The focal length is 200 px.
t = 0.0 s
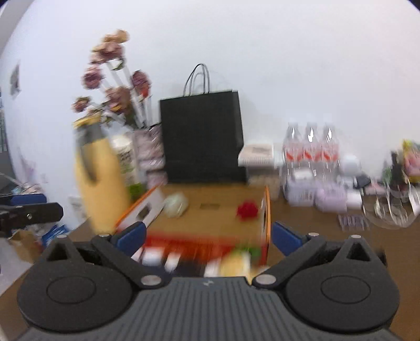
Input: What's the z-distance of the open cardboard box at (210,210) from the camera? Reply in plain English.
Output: Depth: 541 millimeters.
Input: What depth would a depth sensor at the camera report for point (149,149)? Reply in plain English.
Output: 630 millimeters, roughly.
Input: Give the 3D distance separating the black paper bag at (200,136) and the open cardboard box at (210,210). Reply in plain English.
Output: Best guess: 212 millimeters.
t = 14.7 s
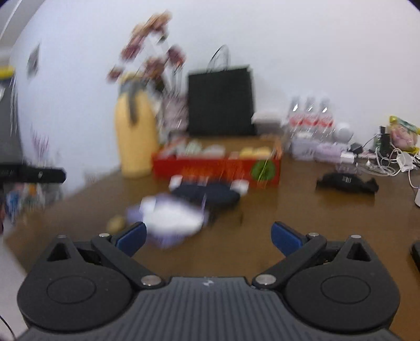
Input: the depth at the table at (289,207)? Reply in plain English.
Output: Close to 347 millimeters.
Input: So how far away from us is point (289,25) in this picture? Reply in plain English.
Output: It's 561 millimeters away.
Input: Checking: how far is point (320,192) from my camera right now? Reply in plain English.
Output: Its depth is about 387 millimeters.
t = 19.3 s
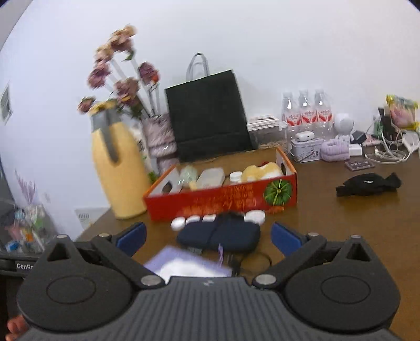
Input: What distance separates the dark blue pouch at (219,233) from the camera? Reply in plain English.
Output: Its depth is about 306 millimeters.
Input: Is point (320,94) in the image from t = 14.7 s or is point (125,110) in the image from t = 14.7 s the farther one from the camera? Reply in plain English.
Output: Looks like point (320,94) in the image from t = 14.7 s.
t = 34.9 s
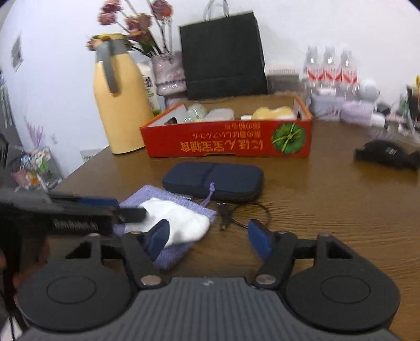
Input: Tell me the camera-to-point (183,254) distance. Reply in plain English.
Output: Estimated at 191 millimeters.
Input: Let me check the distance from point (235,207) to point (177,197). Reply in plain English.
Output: My estimate is 79 millimeters.
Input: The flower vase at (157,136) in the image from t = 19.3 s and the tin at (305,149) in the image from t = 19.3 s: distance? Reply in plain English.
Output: Approximately 496 millimeters.
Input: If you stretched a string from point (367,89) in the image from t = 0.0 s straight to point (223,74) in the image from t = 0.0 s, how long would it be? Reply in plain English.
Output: Around 480 millimeters.
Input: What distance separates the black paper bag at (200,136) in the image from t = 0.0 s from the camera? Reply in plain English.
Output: 565 millimeters or so.
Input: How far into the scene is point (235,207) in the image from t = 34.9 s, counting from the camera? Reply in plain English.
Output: Close to 239 millimeters.
